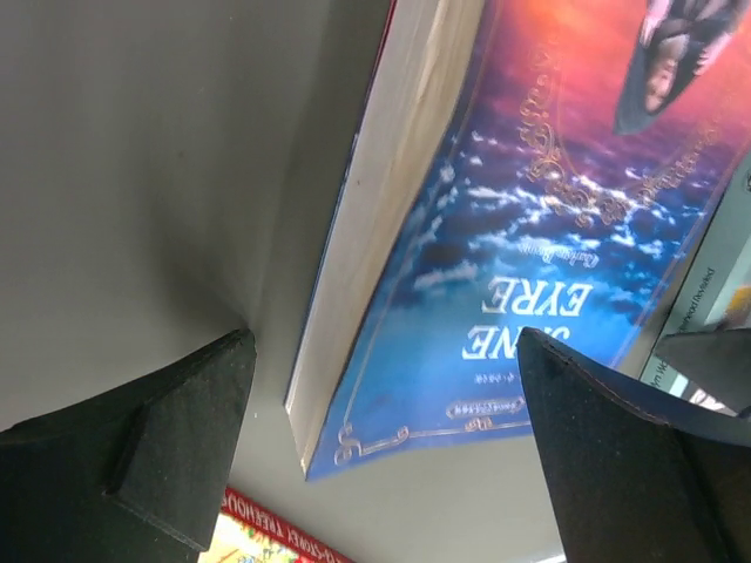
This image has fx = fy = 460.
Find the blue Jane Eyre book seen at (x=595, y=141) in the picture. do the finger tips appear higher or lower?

lower

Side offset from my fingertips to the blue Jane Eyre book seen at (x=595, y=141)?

6.2 cm right

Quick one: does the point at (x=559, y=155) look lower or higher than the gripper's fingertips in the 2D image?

higher

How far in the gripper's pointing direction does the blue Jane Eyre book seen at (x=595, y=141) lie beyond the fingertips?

3.8 cm

